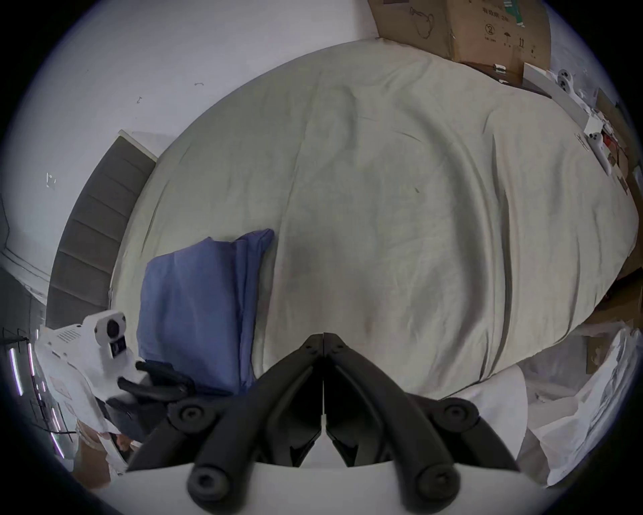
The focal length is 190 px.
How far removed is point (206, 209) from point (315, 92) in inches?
12.63

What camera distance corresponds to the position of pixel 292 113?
29.1 cm

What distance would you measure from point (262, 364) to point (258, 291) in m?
0.073

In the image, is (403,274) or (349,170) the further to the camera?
(349,170)

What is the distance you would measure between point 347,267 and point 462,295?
0.324ft

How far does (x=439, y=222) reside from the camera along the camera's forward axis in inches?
5.68

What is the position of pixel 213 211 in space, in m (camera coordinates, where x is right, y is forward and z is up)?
(-0.170, 0.264, 0.073)

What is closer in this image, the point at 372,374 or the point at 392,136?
the point at 372,374

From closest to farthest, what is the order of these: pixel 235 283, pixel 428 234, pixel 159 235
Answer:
pixel 428 234 < pixel 235 283 < pixel 159 235

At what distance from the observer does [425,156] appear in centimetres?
16.8

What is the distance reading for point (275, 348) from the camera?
0.158m

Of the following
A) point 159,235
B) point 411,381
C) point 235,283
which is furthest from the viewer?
point 159,235

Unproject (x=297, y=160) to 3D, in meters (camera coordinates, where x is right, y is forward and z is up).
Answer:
(-0.032, 0.231, 0.129)

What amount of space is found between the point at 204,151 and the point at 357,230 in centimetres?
48.2

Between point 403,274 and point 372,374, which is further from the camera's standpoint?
point 403,274

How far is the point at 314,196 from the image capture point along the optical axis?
7.84 inches

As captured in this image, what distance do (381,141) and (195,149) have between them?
0.559 metres

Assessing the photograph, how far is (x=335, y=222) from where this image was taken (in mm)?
180

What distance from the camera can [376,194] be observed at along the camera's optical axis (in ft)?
0.572

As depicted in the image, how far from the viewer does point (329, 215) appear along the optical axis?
0.606 feet

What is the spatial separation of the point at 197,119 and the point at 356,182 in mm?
1103

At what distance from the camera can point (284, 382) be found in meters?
0.059

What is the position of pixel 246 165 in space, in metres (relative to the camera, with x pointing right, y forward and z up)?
(-0.122, 0.274, 0.152)
